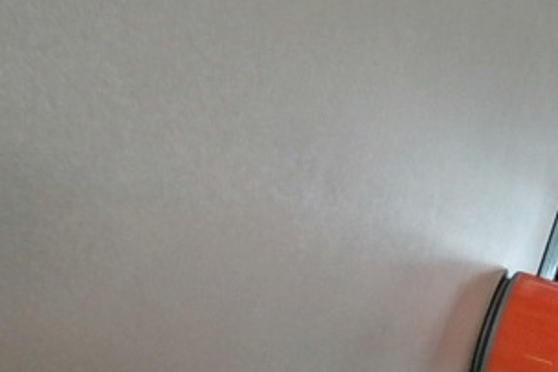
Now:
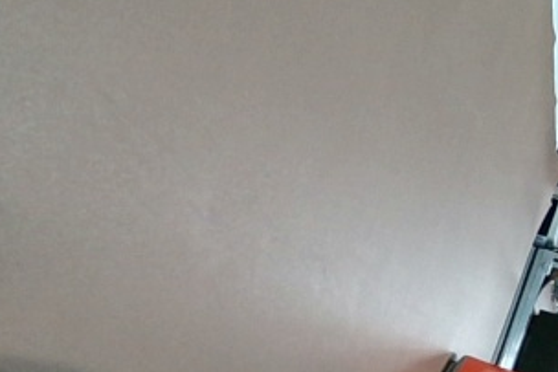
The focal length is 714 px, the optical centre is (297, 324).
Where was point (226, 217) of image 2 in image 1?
[345, 104]
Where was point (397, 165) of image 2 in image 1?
[475, 63]
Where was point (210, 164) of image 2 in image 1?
[334, 45]
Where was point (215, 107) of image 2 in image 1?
out of view
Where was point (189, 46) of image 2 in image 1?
out of view
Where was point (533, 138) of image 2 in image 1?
out of view
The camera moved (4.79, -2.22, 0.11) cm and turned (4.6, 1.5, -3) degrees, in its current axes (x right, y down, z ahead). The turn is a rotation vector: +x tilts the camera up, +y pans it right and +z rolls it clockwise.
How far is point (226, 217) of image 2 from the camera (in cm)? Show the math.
Same point in image 1: (345, 104)
Lens distortion: small
With the camera's turn undone = (345, 104) rotated by (-4.6, -1.5, 3) degrees = (335, 168)
Parallax in x = 335 - 226 = 109 px
Pixels from centre = 335 - 297 = 38 px
Depth = (focal length * move right - pixels from centre * move ahead) / parallax = (714 * 4.79 - 38 * 0.11) / 109 = (3420.06 - 4.18) / 109 = 3415.88 / 109 = 31.3 cm
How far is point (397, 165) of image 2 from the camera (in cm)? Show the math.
Same point in image 1: (475, 63)
Lens distortion: small
With the camera's turn undone = (475, 63) rotated by (-4.6, -1.5, 3) degrees = (463, 136)
Parallax in x = 463 - 397 = 66 px
Pixels from centre = 463 - 297 = 166 px
Depth = (focal length * move right - pixels from centre * move ahead) / parallax = (714 * 4.79 - 166 * 0.11) / 66 = (3420.06 - 18.26) / 66 = 3401.8 / 66 = 51.5 cm
